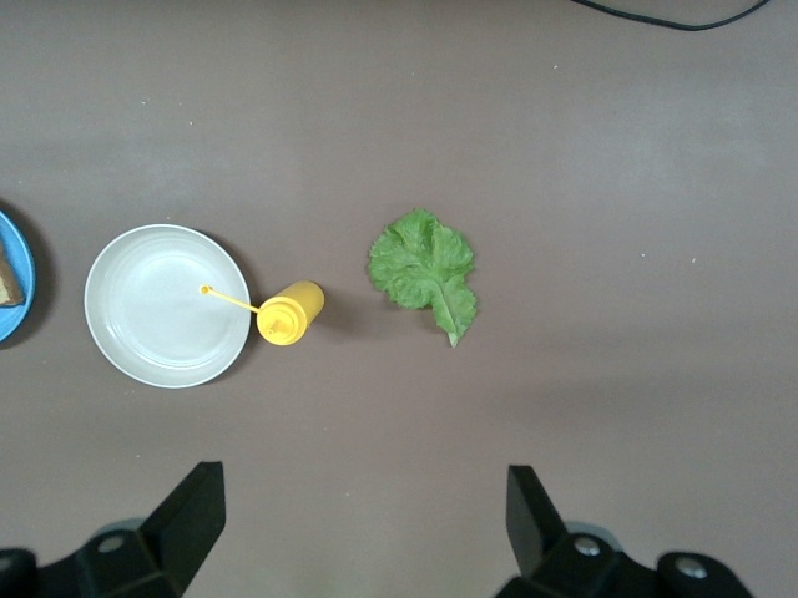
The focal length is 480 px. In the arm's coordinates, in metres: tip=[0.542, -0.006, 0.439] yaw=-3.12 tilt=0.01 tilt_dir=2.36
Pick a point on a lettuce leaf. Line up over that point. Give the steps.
Lettuce leaf: pixel (419, 258)
Where the gripper would land: (388, 306)
Error right in the image ~ 0.038 m
Error up in the image ~ 0.060 m
Image right, in the arm's axes = (cos(yaw), sin(yaw)) = (cos(-3.12), sin(-3.12)) = (-1.000, -0.022)
Image up, in the arm's axes = (-sin(yaw), cos(yaw)) = (0.022, -1.000)
Move = error right * image right + error up * image up = 0.038 * (-1.000, -0.022) + 0.060 * (0.022, -1.000) = (-0.037, -0.061) m
Goal = tip + move = (0.542, -0.006) + (-0.037, -0.061) = (0.505, -0.067) m
Distance to move = sqrt((-0.037)**2 + (-0.061)**2) = 0.071 m
Lined up to begin with (within 0.02 m)? 0.071 >= 0.02, so no
